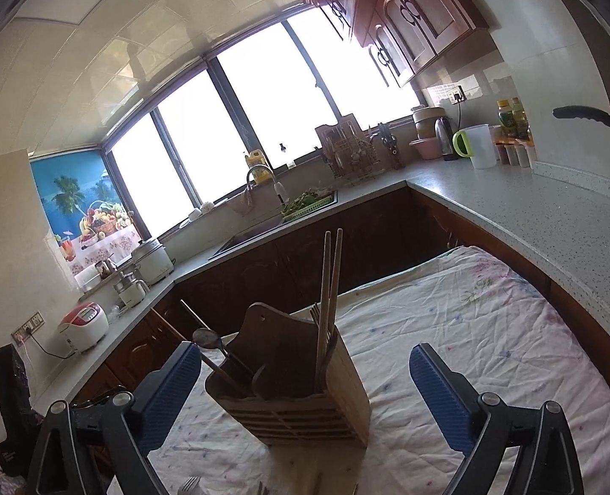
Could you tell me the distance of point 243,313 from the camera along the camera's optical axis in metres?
1.495

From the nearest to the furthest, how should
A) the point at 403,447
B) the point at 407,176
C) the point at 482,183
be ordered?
the point at 403,447, the point at 482,183, the point at 407,176

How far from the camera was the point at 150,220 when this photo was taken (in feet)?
7.171

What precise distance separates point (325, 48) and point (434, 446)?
2202mm

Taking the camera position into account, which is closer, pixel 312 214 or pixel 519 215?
pixel 519 215

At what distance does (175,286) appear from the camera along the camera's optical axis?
1.476 m

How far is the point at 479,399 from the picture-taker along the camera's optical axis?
0.198 feet

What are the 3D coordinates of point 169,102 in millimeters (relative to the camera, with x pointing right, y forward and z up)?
(-1172, 1811, 1295)

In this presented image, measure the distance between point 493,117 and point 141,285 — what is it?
2178 millimetres

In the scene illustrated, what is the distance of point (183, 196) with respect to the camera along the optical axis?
2075 mm

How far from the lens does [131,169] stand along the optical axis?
6.630 ft

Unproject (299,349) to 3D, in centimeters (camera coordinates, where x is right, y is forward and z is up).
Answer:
(-0.5, 25.9, -10.6)

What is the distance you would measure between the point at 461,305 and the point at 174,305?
4.885ft

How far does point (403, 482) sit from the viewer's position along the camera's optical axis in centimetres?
16.5

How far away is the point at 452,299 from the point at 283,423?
0.329m

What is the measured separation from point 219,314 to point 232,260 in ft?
1.318

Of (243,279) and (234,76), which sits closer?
(243,279)

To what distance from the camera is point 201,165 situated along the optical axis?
198.6cm

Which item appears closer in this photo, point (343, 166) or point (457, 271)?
point (457, 271)

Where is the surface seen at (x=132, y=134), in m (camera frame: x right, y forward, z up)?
(-1.602, 1.900, 1.105)

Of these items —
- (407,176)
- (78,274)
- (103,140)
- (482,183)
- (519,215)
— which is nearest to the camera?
(519,215)

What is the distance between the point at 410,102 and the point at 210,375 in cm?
202.4

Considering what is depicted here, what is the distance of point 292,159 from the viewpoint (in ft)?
5.975
